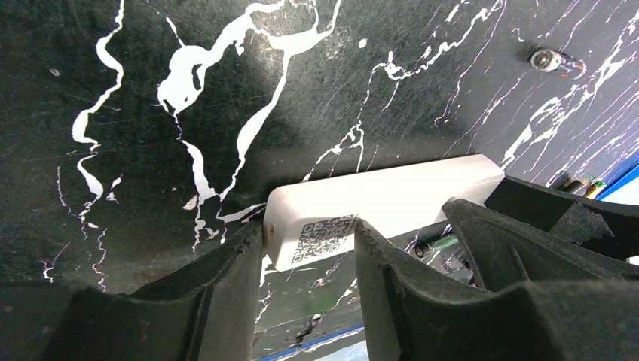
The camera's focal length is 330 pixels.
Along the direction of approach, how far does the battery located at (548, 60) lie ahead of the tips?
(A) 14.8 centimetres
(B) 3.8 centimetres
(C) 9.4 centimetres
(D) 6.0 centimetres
D
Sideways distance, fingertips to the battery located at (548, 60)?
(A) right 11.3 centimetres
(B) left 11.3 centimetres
A
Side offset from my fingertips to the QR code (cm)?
right 0.7 centimetres
